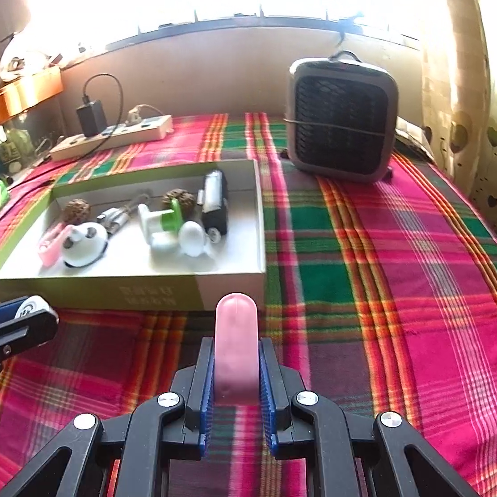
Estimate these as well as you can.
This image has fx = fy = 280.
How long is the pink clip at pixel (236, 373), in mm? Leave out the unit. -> 48
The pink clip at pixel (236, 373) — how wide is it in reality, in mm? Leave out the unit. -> 18
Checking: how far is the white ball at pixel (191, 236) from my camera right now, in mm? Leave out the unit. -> 196
